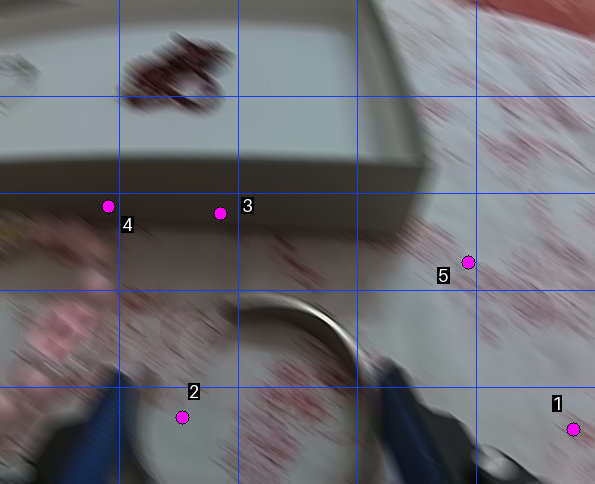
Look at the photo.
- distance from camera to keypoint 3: 0.150 m.
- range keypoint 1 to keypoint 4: 0.172 m.
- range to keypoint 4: 0.148 m.
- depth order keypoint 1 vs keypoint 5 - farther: Keypoint 5.
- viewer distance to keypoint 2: 0.115 m.
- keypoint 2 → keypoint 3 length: 0.067 m.
